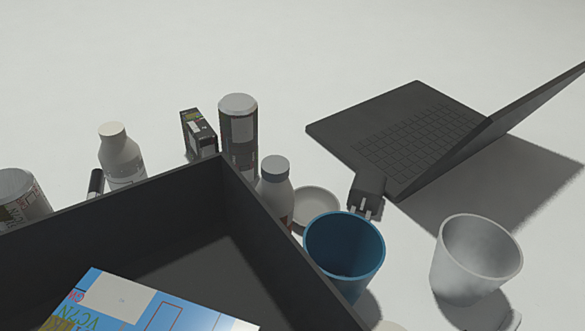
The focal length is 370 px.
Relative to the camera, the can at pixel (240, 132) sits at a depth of 19 inches.
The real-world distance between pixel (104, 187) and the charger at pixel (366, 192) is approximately 15 inches.
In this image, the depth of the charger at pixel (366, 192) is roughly 20 inches.
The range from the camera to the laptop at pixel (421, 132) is 26 inches.
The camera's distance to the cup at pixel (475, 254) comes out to 18 inches.
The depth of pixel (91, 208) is 15 inches.
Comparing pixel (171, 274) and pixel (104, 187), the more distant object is pixel (104, 187).
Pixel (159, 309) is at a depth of 14 inches.
